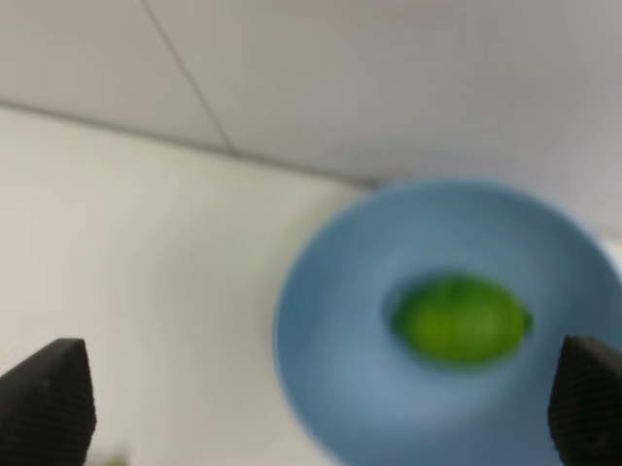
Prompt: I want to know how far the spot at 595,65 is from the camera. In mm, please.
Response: approx. 265 mm

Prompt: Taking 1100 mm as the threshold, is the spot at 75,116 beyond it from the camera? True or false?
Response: false

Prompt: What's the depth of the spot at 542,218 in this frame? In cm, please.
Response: approx. 33.0 cm

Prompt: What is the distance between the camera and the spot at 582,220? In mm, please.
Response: approx. 399 mm

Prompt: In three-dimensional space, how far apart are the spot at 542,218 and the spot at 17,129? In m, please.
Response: approx. 0.495 m

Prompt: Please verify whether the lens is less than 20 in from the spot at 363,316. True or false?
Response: true

